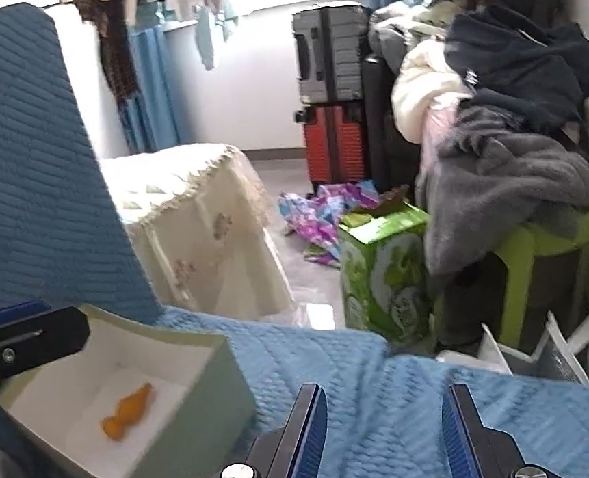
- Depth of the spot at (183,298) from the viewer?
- ~28 inches.
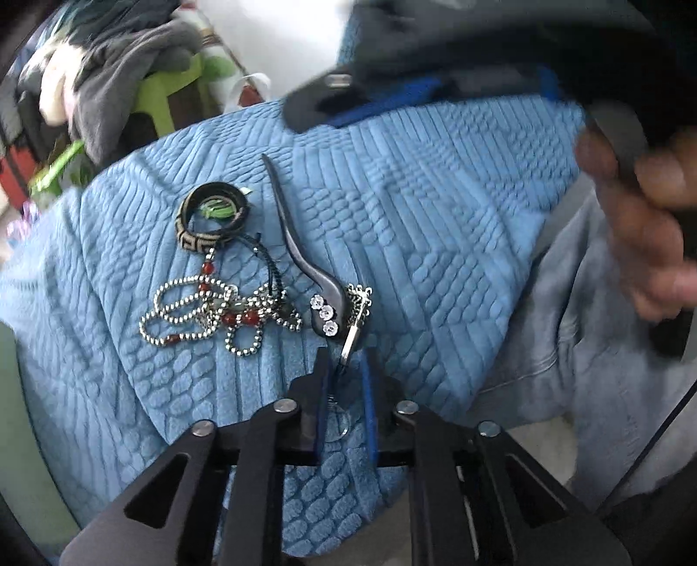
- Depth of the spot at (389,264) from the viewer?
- ~7 inches.
